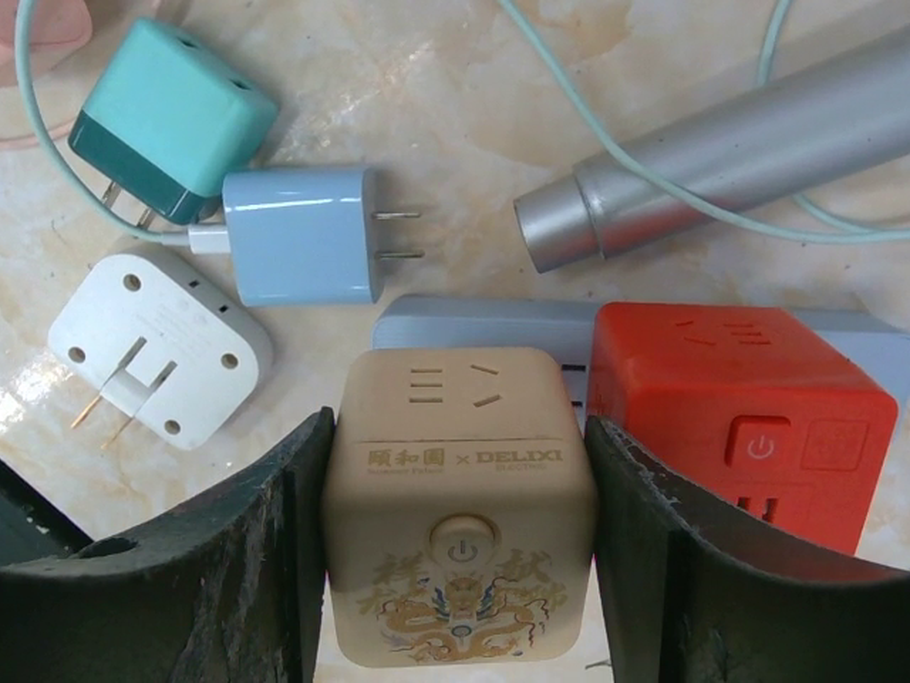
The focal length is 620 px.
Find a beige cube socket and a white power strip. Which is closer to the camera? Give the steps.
Beige cube socket: pixel (459, 490), depth ≈ 11.7 cm
White power strip: pixel (154, 337), depth ≈ 20.8 cm
Depths: 11.7 < 20.8
Answer: beige cube socket
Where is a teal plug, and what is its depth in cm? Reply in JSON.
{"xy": [175, 120], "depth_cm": 17.3}
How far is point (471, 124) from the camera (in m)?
0.197
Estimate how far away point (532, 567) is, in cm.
12.3
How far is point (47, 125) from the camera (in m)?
0.200
